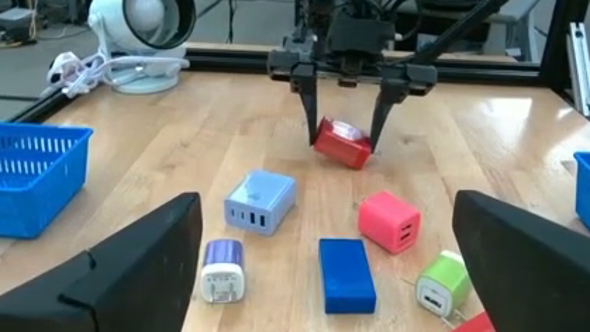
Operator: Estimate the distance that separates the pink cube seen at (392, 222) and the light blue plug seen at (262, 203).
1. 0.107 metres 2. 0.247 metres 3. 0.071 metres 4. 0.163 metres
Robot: 1
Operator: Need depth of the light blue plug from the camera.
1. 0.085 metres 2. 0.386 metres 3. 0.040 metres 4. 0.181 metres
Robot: 2
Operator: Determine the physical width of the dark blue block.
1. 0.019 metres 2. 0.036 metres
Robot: 2
